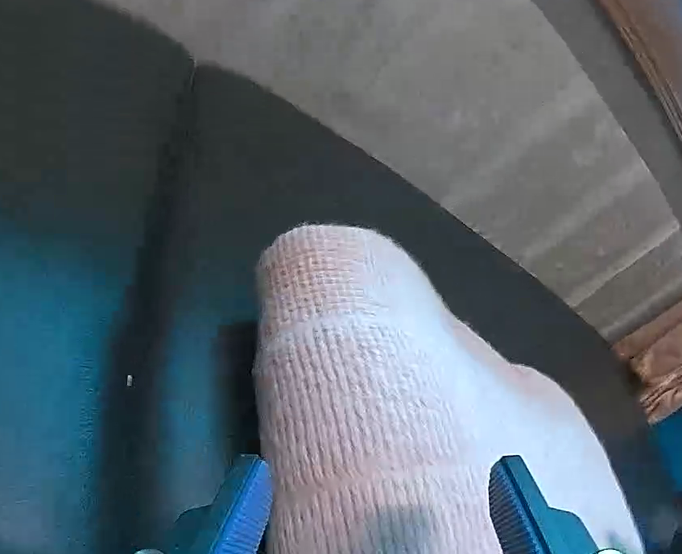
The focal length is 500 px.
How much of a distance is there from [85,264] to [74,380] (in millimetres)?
61

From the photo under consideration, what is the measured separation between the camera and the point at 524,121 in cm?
54.7

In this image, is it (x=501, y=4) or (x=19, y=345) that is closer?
(x=19, y=345)

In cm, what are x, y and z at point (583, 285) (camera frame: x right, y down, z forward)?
(42.5, 0.9, 79.8)

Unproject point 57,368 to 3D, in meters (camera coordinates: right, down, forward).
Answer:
(-0.117, 0.035, 0.177)

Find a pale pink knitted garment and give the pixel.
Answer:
(390, 454)

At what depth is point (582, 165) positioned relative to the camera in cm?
60.8

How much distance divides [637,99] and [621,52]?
82 mm

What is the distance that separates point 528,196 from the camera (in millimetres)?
637

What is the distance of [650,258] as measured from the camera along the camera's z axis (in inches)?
30.46

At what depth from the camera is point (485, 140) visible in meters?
0.56

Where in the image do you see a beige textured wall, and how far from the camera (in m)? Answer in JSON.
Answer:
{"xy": [390, 11], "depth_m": 0.437}

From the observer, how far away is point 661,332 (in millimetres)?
850

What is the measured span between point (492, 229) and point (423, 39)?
30.2 cm

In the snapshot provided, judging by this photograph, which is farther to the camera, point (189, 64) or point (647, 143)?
point (647, 143)

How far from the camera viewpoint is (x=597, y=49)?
1.584 feet

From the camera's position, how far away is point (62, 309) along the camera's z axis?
0.19m

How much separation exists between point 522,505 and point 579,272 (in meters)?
0.77

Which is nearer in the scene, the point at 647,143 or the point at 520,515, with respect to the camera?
the point at 520,515
